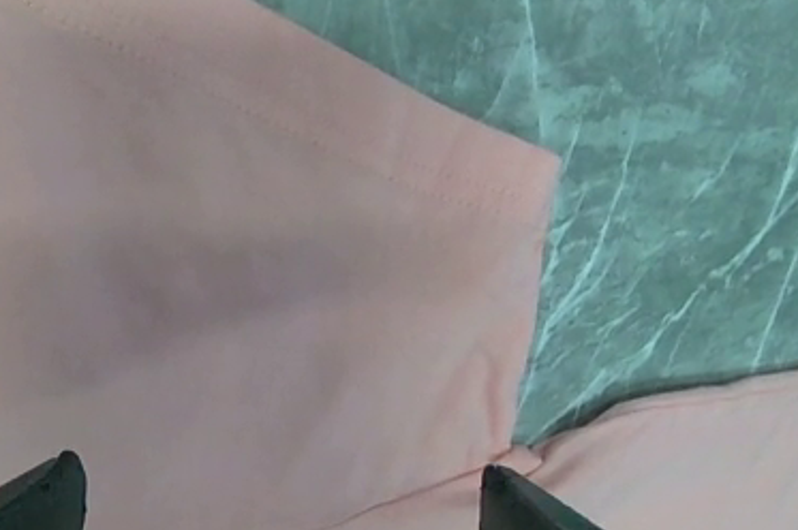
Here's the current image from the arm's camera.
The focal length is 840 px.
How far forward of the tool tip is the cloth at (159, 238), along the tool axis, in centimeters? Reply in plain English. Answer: Approximately 8 centimetres.
